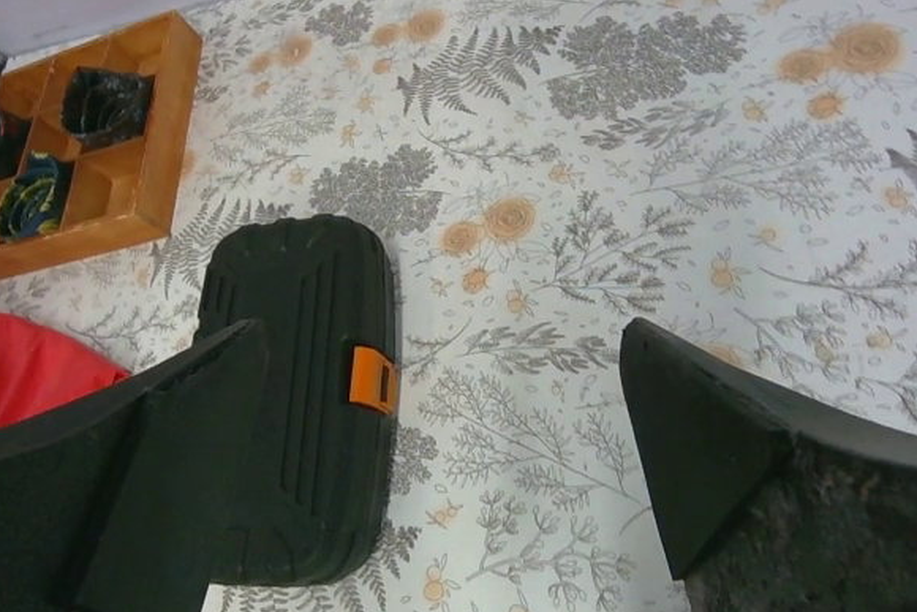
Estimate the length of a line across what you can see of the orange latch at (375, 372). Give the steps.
True size: about 3.6 cm
Edges: (372, 407), (377, 352)
Size in pixels = sqrt((377 - 372)^2 + (407 - 352)^2) = 55 px
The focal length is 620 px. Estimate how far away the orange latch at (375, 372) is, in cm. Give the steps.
Depth = focal length * true size / size in pixels = 620 * 3.6 / 55 = 40.6 cm
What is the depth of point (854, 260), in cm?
38.2
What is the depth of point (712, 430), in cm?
9.7
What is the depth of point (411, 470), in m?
0.422
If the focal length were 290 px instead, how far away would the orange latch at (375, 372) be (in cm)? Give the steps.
Depth = focal length * true size / size in pixels = 290 * 3.6 / 55 = 19.0 cm
